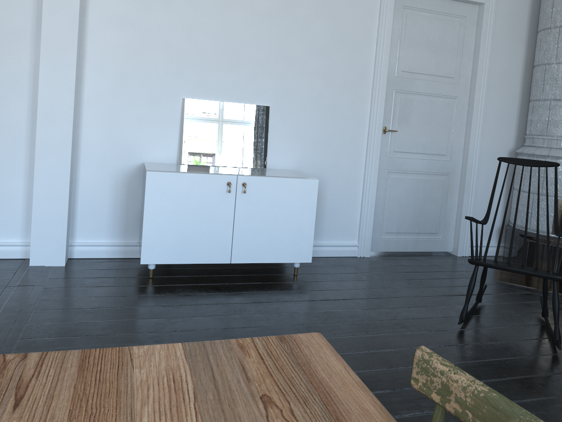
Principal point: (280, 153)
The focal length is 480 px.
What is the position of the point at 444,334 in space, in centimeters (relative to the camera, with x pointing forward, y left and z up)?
(274, -93, -102)

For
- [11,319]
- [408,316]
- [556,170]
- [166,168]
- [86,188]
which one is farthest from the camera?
[166,168]

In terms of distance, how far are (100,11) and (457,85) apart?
10.3 ft

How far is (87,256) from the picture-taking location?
3565 millimetres

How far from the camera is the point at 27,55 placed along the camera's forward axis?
335 cm

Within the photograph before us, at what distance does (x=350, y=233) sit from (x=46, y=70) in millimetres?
2705

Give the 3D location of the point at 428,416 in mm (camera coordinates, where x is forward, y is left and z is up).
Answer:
(1927, -587, -1047)

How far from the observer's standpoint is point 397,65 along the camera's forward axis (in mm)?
4283

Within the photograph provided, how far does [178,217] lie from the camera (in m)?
3.20

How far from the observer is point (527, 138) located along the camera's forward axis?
4.44 meters

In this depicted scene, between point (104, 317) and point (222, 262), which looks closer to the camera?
point (104, 317)

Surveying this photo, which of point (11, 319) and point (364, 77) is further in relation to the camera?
point (364, 77)

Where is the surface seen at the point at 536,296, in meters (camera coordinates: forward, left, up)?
(3.56, -1.88, -1.05)

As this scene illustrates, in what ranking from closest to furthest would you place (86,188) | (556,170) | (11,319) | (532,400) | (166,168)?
(532,400) → (11,319) → (556,170) → (86,188) → (166,168)

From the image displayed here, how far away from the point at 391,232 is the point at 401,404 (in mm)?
2490

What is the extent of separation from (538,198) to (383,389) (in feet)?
6.18

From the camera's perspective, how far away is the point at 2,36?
3300mm

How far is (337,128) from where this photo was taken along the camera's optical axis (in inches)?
162

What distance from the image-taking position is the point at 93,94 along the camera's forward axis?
11.5 ft

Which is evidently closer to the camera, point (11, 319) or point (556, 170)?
point (11, 319)

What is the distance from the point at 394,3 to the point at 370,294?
2422 millimetres

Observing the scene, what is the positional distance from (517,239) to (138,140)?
11.1ft

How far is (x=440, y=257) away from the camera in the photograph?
14.6 ft
